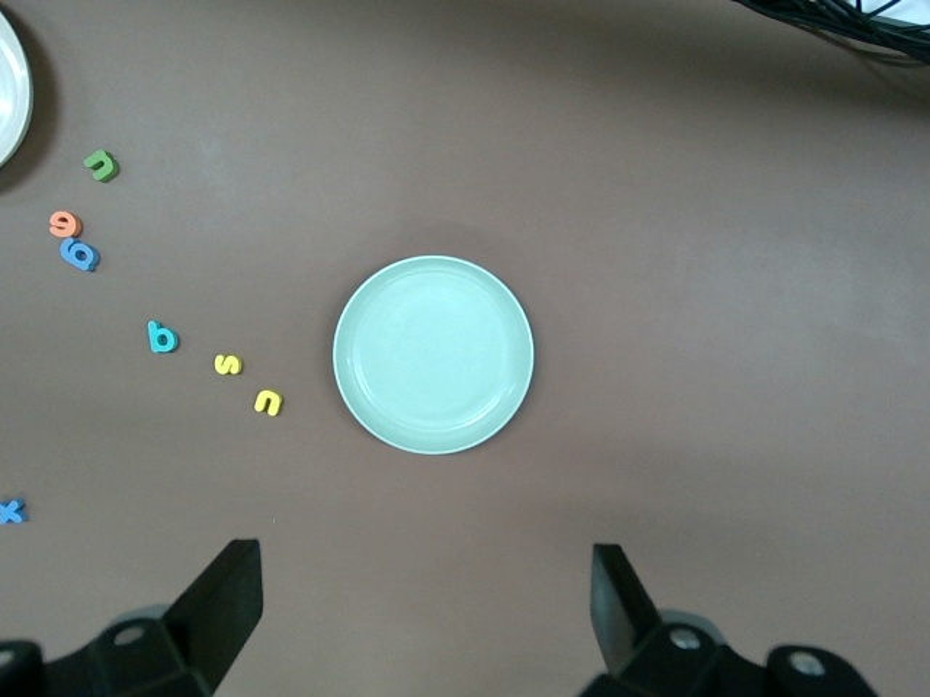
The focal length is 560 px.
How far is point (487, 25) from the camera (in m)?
0.547
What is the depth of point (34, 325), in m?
0.566
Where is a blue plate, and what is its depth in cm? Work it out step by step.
Pixel: (433, 337)
Endpoints: (333, 355), (532, 355)
Size in the image = 532 − 333 = 199 px
Physical size ≈ 19.8 cm
Depth = focal length × physical size / size in the image = 560 × 19.8 / 199 = 55.7 cm
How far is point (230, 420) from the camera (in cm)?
58.4
